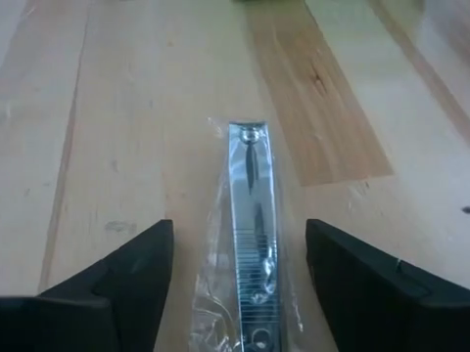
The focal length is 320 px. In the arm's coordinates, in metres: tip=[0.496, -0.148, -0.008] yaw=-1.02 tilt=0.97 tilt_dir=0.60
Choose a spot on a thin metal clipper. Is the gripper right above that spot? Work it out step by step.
Thin metal clipper: pixel (251, 175)
Where the gripper would land: (244, 234)
Gap right in the image ≈ 0.003 m
Gap up in the image ≈ 0.017 m
Image right, in the arm's axes = (cos(yaw), sin(yaw)) = (cos(-1.02), sin(-1.02)) = (0.523, -0.852)
Image up, in the arm's axes = (-sin(yaw), cos(yaw)) = (0.852, 0.523)
Move = gap right × image right + gap up × image up = 0.003 × (0.523, -0.852) + 0.017 × (0.852, 0.523) = (0.016, 0.006) m
Target = tip + move = (0.496, -0.148) + (0.016, 0.006) = (0.512, -0.142) m
Length of the move = √(0.016² + 0.006²) = 0.017 m
Lined up (within 0.02 m)? 0.017 < 0.02, so yes
